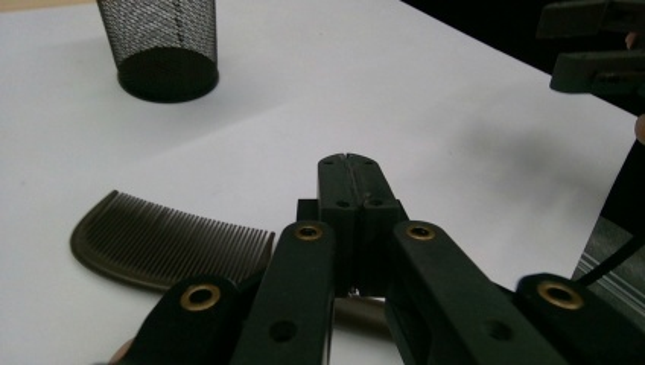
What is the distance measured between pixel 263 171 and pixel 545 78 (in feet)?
1.41

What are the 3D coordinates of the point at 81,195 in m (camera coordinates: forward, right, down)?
(0.198, -0.146, 0.008)

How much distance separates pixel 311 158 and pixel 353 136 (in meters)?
0.05

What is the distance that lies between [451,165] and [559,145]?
147 mm

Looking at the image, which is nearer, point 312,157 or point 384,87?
point 312,157

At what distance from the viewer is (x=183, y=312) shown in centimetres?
5.6

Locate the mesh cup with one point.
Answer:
(158,46)

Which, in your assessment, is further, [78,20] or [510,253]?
[78,20]

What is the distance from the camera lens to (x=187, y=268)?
176mm

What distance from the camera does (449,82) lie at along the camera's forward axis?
0.38 metres

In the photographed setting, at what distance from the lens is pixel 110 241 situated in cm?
17.9

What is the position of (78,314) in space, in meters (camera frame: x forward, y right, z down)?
(0.156, -0.116, 0.063)

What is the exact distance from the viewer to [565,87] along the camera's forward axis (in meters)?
0.20

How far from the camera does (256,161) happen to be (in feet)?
0.80

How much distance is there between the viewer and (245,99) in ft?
0.95

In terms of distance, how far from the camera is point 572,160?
326mm

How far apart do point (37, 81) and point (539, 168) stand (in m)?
0.43
